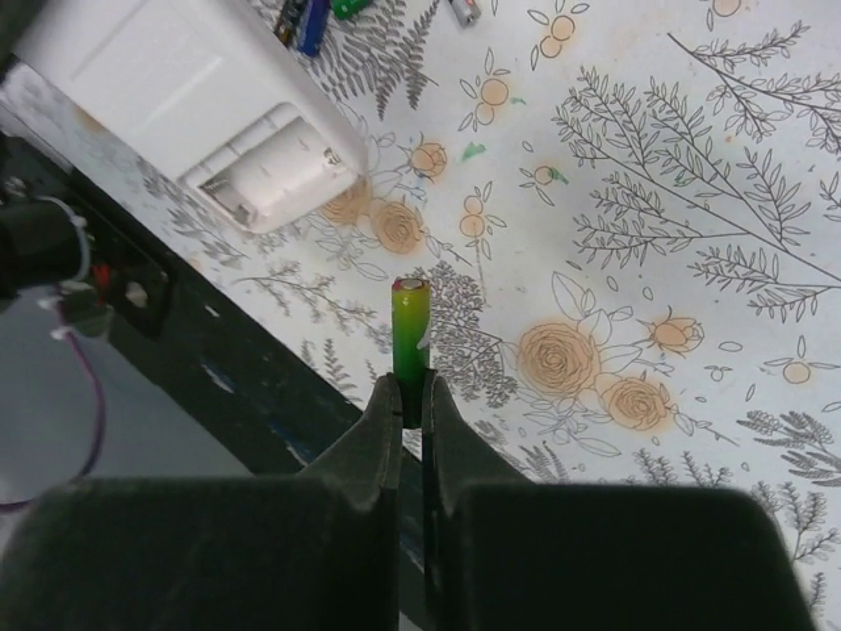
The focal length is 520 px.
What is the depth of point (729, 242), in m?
0.204
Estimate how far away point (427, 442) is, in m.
0.096
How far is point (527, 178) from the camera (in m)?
0.234
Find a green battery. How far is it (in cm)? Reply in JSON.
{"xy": [410, 292], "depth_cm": 12.8}
